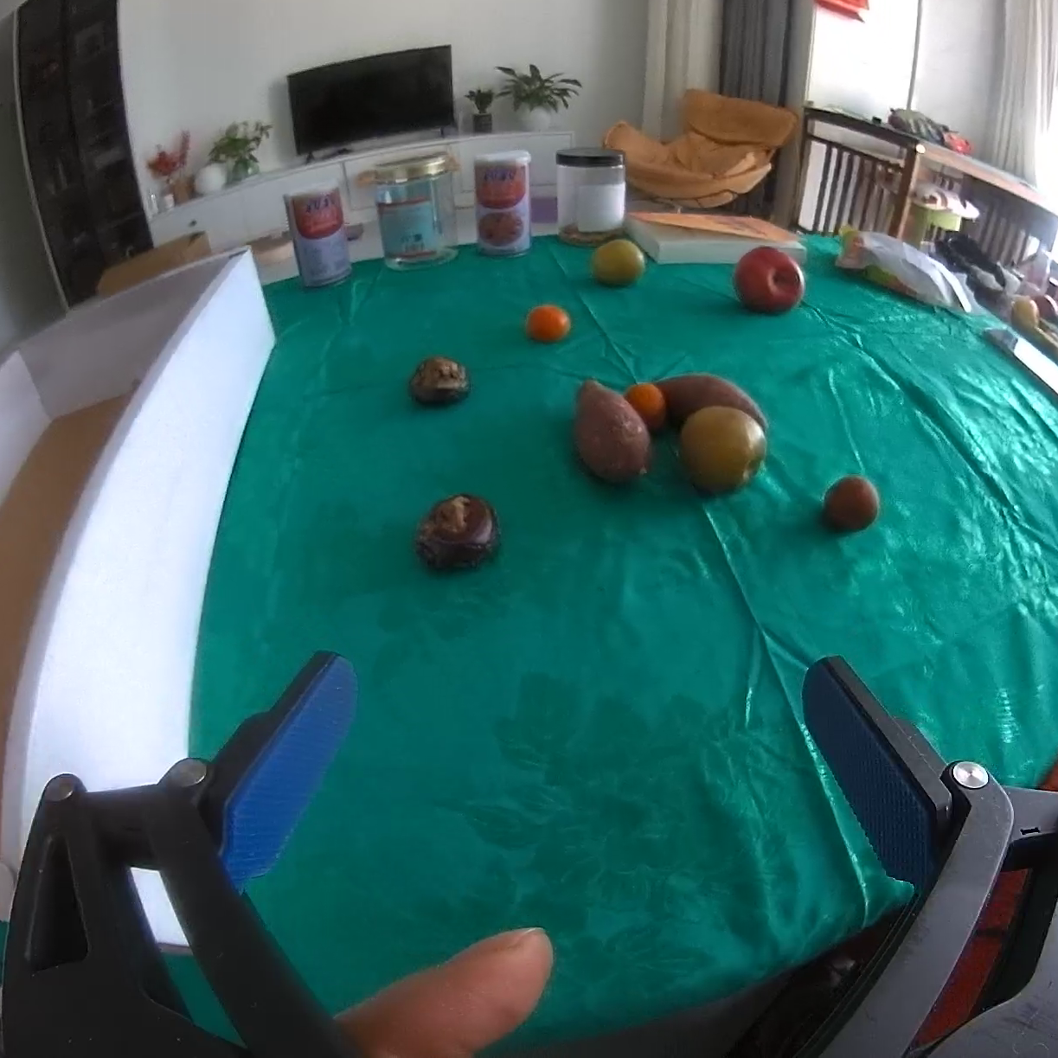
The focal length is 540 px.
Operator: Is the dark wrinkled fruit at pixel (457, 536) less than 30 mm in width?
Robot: no
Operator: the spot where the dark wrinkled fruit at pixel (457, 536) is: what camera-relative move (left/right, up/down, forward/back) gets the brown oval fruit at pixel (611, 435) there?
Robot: left by 75 mm / down by 52 mm / back by 33 mm
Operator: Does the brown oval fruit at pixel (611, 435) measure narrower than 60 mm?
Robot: yes
